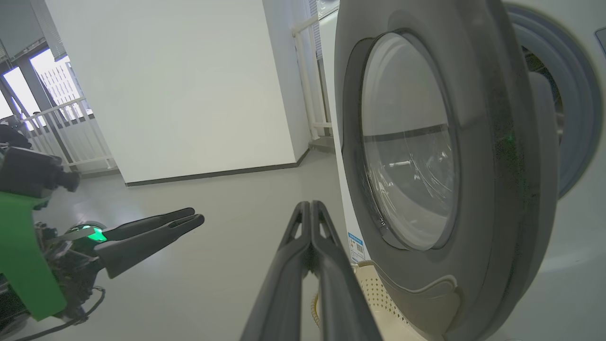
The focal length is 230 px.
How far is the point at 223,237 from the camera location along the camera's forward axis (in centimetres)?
100.6

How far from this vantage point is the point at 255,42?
148.5 cm

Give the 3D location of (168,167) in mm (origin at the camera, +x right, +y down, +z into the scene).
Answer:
(-1120, -9, 1948)

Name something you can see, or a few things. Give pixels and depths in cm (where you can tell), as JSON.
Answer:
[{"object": "wall", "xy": [179, 85], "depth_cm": 170.6}, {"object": "door", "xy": [502, 189]}]

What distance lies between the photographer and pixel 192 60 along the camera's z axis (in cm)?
160.8

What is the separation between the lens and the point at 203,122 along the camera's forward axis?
5.823 ft

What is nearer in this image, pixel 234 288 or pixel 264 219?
pixel 234 288

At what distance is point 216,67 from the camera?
5.254ft

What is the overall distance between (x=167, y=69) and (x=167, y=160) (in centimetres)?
72.2

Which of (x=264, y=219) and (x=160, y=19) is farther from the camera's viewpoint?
(x=160, y=19)

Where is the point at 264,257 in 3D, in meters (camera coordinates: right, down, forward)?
(-0.133, 0.320, 0.838)

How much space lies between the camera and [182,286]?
2.517ft

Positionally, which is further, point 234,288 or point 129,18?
point 129,18

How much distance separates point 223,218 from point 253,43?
3.623 feet

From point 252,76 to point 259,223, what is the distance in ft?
3.439

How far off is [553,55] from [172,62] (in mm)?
1964

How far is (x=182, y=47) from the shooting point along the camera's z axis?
1.590 meters

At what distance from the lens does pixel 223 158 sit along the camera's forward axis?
1834 mm
